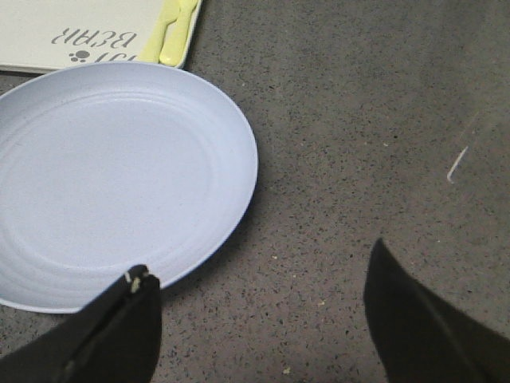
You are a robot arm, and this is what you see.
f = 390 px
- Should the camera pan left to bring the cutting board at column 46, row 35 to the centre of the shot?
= yes
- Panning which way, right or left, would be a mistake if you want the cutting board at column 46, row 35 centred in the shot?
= right
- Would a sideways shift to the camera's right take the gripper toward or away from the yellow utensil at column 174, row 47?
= away from
